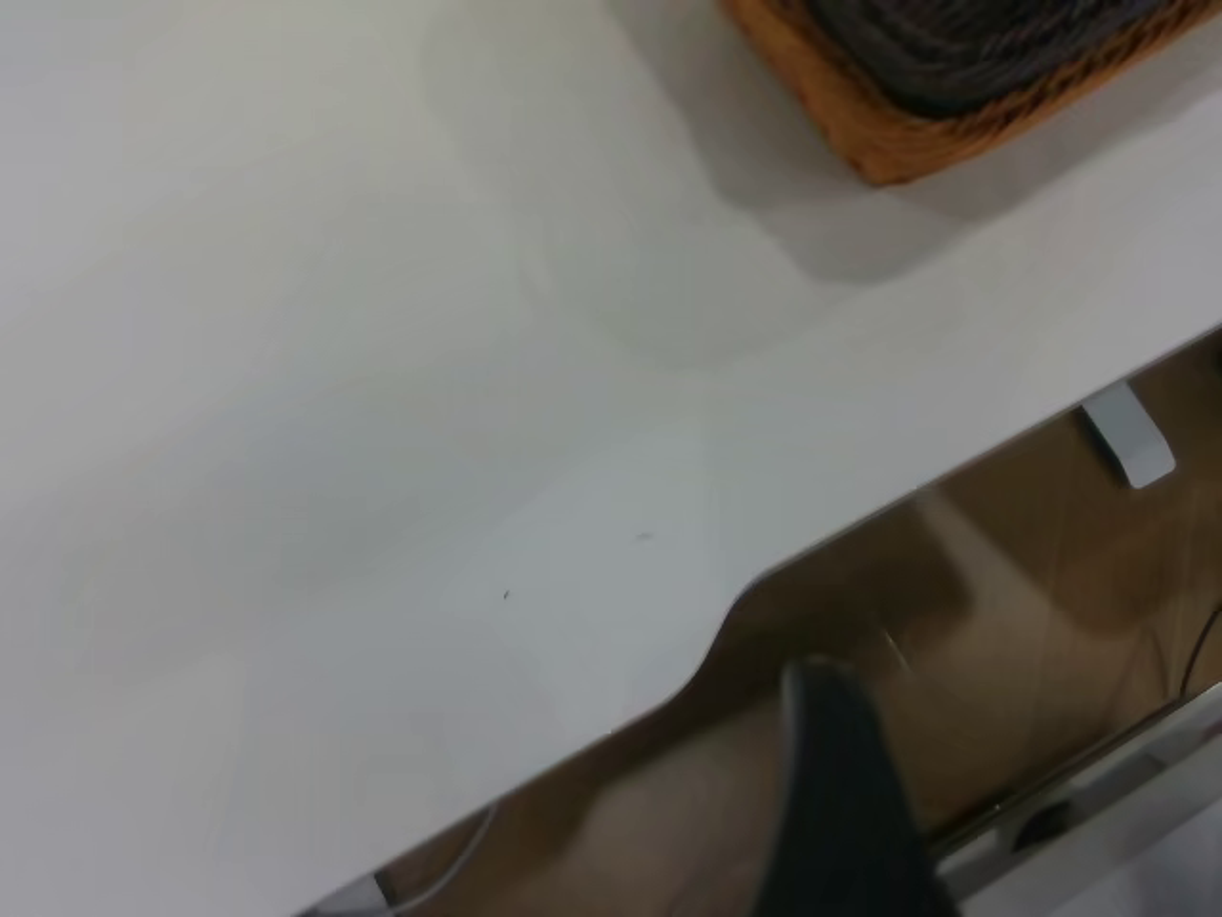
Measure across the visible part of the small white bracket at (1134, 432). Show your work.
Physical span ≈ 6.2 cm
Edges: (1109, 448), (1153, 421)
Span in pixels = √((1153 - 1109)² + (448 - 421)²) = 52 px
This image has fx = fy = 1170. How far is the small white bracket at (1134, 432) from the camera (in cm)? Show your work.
Distance = focal length · physical span / span in pixels = 1170 · 6.2 / 52 = 139.5 cm
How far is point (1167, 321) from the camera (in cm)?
49.5
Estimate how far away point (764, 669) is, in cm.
123.2
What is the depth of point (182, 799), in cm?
42.2
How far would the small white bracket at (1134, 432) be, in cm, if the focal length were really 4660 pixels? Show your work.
Distance = focal length · physical span / span in pixels = 4660 · 6.2 / 52 = 555.6 cm
